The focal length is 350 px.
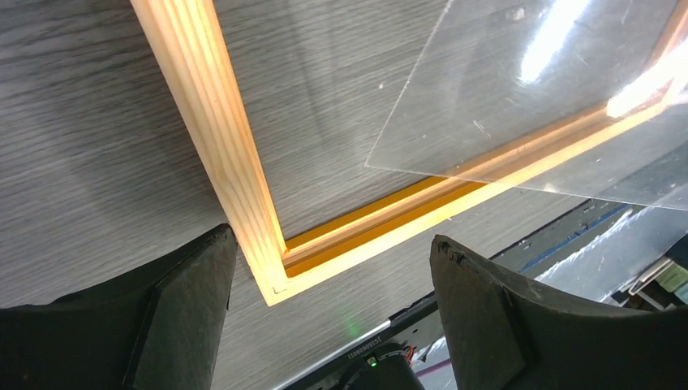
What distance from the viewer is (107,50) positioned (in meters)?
0.104

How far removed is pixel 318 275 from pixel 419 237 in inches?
3.59

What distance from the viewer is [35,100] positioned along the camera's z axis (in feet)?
0.337

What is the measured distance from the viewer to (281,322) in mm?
233

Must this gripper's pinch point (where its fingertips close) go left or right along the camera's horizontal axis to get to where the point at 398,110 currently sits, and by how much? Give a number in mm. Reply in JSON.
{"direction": "right", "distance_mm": 30}

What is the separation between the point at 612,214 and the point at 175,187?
502 millimetres

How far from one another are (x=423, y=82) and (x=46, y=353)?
0.164m

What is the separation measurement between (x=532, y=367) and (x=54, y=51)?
0.145 meters

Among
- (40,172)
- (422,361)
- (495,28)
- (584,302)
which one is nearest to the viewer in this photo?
(584,302)

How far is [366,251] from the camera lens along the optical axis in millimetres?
206

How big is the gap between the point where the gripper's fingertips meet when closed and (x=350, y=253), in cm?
5.2

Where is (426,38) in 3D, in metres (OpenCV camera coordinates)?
(0.037, -0.070, 0.155)

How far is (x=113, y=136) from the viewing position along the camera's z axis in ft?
0.388

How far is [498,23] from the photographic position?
0.557 ft

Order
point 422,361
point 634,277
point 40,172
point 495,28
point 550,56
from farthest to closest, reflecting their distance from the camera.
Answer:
point 634,277, point 422,361, point 550,56, point 495,28, point 40,172

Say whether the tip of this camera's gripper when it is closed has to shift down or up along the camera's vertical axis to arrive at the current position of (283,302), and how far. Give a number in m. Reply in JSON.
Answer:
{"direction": "down", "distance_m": 0.049}

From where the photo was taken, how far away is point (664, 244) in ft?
2.464

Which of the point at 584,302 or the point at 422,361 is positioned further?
the point at 422,361

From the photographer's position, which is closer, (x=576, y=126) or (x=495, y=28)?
(x=495, y=28)

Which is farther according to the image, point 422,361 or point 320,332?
point 422,361

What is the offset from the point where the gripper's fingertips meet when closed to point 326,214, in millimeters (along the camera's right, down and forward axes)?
(-6, -8, 43)

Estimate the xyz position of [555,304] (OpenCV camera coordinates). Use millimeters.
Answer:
(45, 23, 74)

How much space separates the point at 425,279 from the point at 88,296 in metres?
0.260

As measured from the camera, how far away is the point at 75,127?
0.112 m

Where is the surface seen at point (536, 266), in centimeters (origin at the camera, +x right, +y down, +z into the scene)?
(22.8, 8.4, 41.3)

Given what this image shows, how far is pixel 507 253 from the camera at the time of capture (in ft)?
1.142

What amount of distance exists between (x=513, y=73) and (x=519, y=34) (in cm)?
2.2
